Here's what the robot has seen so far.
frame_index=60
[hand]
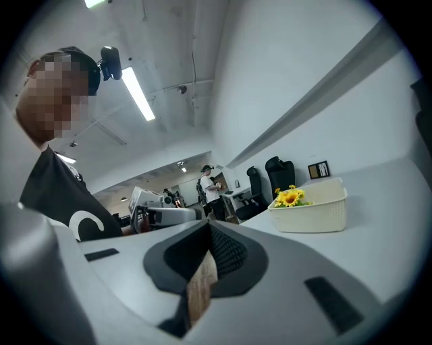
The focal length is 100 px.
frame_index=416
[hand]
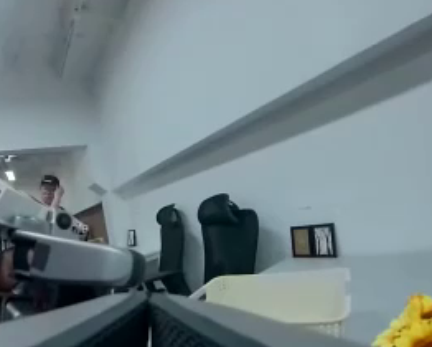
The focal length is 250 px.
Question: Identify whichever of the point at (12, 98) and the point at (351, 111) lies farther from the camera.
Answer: point at (12, 98)

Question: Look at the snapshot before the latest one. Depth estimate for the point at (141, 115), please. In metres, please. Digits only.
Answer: 2.04

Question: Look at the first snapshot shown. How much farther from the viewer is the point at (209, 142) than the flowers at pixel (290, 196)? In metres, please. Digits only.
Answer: 2.65

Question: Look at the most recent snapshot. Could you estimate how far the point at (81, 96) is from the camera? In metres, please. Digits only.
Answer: 2.78

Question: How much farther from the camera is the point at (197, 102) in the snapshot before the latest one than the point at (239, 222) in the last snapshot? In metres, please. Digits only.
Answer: 0.87

